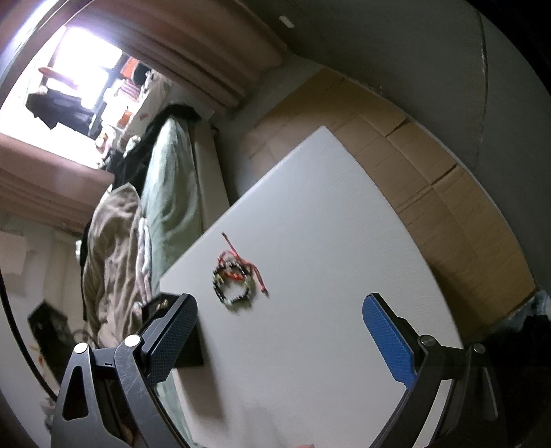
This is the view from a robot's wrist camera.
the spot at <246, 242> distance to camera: 26.4 centimetres.
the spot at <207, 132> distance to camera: 117.6 centimetres.
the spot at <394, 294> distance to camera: 14.2 centimetres.
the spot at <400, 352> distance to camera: 6.7 centimetres.
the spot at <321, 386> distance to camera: 15.8 centimetres.
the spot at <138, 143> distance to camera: 91.7 centimetres.
